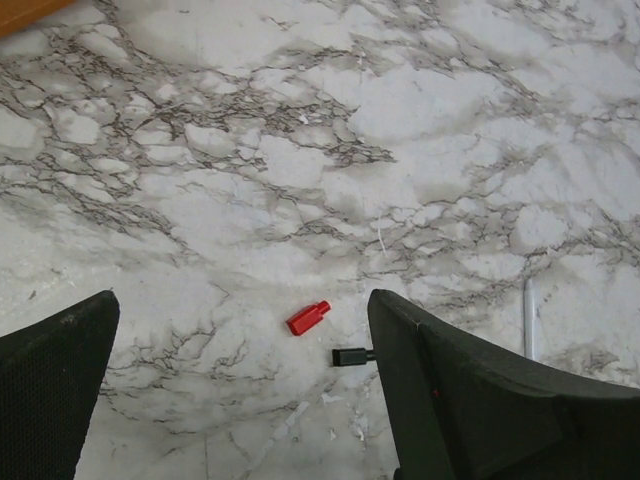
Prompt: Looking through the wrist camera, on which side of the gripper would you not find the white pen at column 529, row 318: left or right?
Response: Left.

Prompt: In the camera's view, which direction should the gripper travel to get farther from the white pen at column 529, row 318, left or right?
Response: Left.

